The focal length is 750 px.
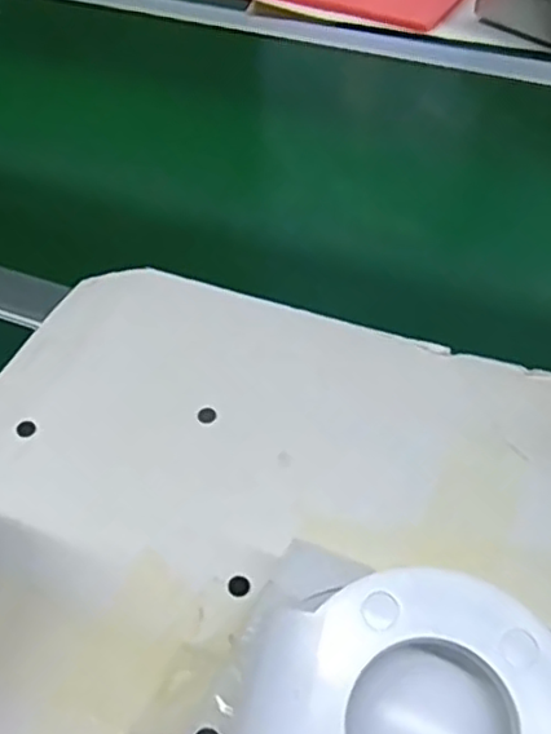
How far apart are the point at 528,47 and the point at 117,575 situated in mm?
658

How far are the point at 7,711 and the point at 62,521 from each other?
0.310 feet

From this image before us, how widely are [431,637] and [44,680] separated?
0.664 feet

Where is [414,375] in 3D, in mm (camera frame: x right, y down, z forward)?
(82, 5, 436)

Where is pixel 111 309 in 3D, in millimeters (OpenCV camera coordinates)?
(-105, -37, 488)

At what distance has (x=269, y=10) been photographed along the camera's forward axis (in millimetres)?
809

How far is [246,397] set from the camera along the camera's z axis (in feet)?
1.429

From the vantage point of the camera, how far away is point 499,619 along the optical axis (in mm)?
208

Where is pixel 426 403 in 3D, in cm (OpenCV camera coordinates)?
(8.6, 2.1, 42.3)

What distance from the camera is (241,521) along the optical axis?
14.91 inches

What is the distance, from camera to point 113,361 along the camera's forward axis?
0.457 m

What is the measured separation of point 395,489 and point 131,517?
0.451 ft

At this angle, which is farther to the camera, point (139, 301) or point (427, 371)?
point (139, 301)

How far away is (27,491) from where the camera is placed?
0.400 metres

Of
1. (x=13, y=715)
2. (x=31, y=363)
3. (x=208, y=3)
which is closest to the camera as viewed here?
(x=13, y=715)

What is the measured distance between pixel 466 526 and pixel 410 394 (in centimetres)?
8.8

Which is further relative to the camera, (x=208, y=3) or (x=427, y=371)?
(x=208, y=3)

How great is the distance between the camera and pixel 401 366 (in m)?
0.441

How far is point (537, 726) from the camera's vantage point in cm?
19.6

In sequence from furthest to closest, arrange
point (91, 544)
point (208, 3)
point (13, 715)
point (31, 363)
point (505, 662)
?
1. point (208, 3)
2. point (31, 363)
3. point (91, 544)
4. point (13, 715)
5. point (505, 662)

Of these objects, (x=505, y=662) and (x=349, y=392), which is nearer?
(x=505, y=662)

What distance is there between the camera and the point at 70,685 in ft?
1.079

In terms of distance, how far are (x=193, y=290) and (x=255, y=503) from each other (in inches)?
6.50
